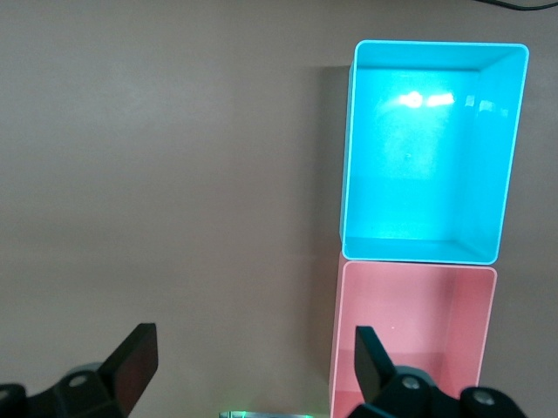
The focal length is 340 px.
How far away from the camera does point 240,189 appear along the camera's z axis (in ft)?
1.997

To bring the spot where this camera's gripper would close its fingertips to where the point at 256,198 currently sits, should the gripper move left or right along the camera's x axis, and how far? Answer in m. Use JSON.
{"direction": "left", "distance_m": 0.033}

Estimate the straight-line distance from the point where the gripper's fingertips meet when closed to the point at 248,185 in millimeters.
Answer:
458

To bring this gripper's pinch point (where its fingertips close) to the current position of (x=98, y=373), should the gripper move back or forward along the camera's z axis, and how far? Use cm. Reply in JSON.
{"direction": "back", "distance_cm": 5.2}

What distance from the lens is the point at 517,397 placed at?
2.181 ft

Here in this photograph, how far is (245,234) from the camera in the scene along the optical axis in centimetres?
62.4

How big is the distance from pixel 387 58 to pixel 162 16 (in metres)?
0.377

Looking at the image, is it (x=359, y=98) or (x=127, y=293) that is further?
(x=127, y=293)

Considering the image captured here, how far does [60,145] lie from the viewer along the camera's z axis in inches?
23.81

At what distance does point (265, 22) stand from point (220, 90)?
0.134 metres

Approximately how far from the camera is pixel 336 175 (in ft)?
1.964

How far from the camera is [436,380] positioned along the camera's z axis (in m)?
0.660

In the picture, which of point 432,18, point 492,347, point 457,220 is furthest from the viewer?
point 492,347

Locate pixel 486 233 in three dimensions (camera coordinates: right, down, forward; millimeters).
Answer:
(329, 38, 535)

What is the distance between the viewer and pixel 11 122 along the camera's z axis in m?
0.600

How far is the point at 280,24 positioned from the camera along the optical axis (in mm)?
556

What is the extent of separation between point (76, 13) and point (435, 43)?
1.893 ft

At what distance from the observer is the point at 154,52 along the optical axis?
0.571m

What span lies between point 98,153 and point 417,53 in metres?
0.558

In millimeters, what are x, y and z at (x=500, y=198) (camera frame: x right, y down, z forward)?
(332, -19, 506)

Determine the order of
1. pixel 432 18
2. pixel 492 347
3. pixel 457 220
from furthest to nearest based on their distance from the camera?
pixel 492 347
pixel 457 220
pixel 432 18

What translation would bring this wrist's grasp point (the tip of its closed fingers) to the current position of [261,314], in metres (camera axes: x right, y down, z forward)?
(-0.028, 0.142, 0.488)

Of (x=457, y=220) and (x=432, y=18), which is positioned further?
(x=457, y=220)

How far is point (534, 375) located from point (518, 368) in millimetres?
35

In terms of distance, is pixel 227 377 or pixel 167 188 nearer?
pixel 167 188

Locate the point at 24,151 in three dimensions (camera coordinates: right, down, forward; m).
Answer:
(-0.467, -0.108, 0.609)

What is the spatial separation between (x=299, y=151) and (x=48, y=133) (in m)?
0.453
